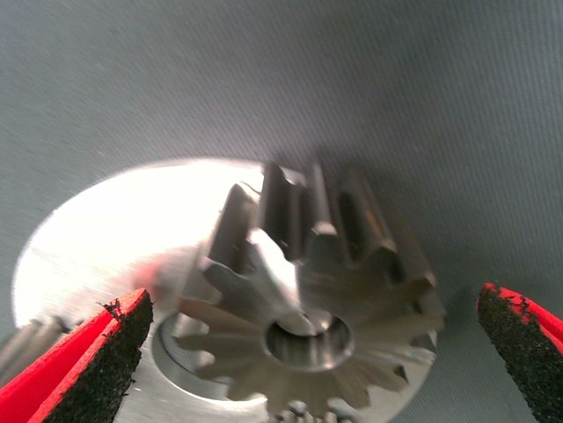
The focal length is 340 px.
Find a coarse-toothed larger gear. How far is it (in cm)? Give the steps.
Location: (319, 315)
Endpoints: (209, 247), (431, 348)
Apparent span = sqrt((431 - 209)^2 + (348 - 247)^2) = 244 px
Physical span ≈ 4.9 cm
Distance from the camera = focal length * physical span / apparent span = 340 * 4.9 / 244 = 6.8 cm
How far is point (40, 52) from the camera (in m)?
0.075
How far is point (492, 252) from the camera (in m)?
0.099
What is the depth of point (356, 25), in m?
0.072
